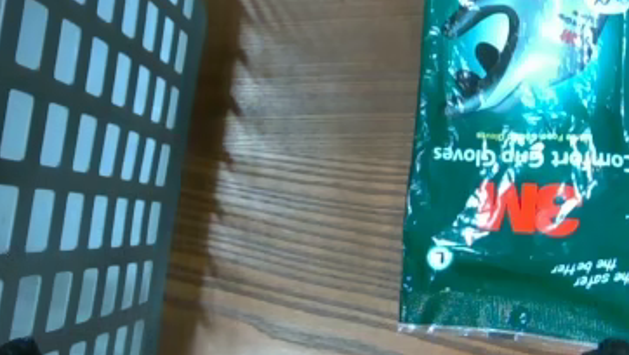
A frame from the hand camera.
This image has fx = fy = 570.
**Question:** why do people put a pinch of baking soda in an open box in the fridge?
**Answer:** to absorb odors

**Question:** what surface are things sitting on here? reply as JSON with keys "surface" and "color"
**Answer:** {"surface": "wood-grain tabletop", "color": "brown"}

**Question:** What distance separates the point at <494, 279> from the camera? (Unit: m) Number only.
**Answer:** 0.333

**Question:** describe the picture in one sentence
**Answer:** A gray basket with rectangular holes is on the left and a green 3M Comfort Grip Gloves packet is on the right, upside down to the camera, on a brown wood-grain surface.

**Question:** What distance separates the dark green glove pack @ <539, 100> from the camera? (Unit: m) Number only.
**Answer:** 0.335

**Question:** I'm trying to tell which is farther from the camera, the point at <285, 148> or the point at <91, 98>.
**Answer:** point at <285, 148>

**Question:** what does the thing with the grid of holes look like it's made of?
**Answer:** gray plastic

